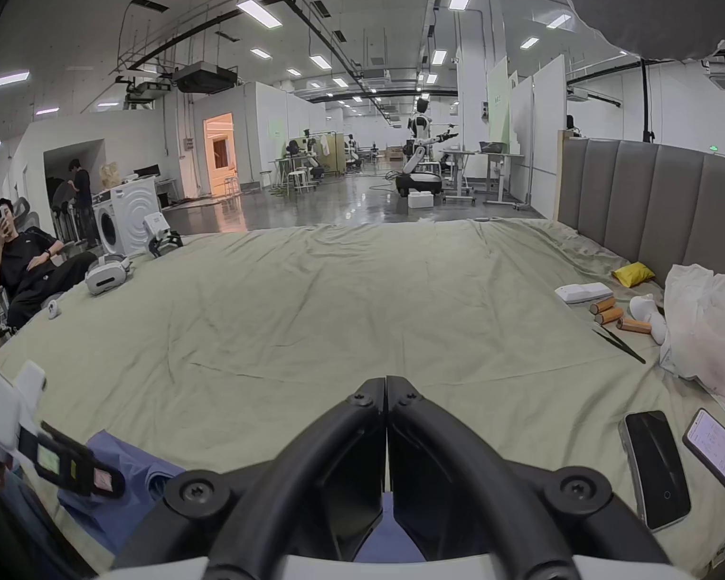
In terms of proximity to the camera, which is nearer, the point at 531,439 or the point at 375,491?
the point at 375,491

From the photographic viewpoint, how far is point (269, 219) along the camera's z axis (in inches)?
143.92

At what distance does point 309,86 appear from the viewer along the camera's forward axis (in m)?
6.01

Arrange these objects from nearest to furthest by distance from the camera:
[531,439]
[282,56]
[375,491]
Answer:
[375,491] < [531,439] < [282,56]

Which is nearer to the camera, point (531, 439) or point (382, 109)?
point (531, 439)

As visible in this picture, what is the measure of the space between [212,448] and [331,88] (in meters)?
8.04

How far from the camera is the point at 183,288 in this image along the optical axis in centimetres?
63.6

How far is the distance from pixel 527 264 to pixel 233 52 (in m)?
8.12

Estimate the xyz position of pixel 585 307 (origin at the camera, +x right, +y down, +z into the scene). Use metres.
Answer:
(0.434, 0.047, 0.408)

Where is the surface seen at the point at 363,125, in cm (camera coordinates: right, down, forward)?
(-5.9, -418.9, 606.7)

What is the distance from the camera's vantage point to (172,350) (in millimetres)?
414

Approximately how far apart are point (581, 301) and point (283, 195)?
552.1 cm

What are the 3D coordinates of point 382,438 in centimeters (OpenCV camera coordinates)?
(0.6, 5.5, 9.0)

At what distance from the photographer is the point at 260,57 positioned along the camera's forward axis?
5063 mm

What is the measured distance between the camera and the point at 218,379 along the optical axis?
1.185 ft

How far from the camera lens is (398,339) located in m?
0.42

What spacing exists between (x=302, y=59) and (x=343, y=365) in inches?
323.43

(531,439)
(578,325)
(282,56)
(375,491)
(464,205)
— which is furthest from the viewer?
(282,56)

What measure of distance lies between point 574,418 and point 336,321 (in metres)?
0.40

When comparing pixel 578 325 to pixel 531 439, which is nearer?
pixel 531 439

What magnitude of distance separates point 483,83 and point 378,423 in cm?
635.8

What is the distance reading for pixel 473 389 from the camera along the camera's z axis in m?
0.32

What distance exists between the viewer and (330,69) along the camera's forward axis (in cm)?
560.6
